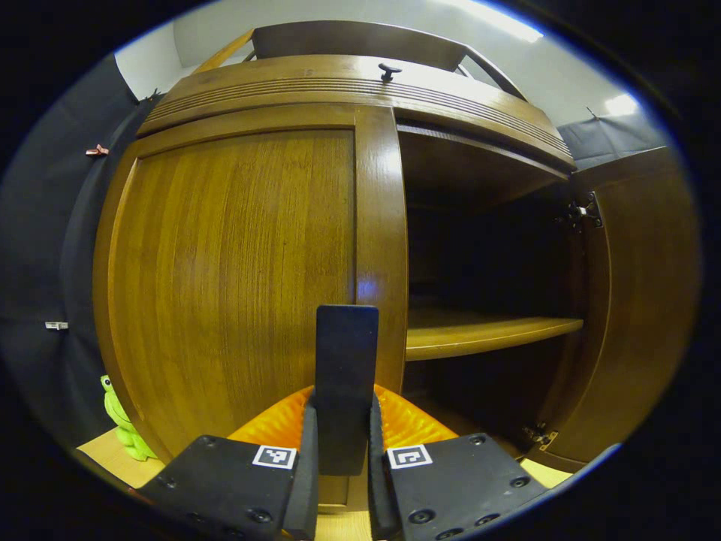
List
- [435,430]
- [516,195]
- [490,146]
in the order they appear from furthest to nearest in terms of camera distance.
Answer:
[516,195]
[490,146]
[435,430]

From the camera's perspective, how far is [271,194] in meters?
0.153

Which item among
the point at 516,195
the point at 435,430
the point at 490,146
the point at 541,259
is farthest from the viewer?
the point at 516,195

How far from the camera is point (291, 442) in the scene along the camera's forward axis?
7.2 cm

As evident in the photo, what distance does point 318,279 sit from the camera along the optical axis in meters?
0.153

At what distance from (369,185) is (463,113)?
0.537 ft

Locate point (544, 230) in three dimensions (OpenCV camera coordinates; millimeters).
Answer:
(285, -70, 286)

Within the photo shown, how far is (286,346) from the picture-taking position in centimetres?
14.7

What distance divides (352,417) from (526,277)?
37.0 centimetres

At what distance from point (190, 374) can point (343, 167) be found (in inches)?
8.42

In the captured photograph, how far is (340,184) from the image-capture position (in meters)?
0.159

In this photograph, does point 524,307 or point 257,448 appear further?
point 524,307

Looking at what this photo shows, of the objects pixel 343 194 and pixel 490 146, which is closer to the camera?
pixel 343 194

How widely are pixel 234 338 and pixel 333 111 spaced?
0.217 meters

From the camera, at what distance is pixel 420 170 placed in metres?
0.282

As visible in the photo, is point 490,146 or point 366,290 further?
point 490,146

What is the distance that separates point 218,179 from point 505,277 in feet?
1.515

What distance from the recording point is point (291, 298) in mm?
150

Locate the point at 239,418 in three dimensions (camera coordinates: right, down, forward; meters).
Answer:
(-0.091, 0.133, 0.136)

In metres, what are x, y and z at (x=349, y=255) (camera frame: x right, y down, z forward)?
(-0.007, -0.011, 0.157)

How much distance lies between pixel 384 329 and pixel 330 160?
0.141 meters

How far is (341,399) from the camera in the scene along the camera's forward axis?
0.109m

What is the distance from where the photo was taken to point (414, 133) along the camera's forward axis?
0.191 m
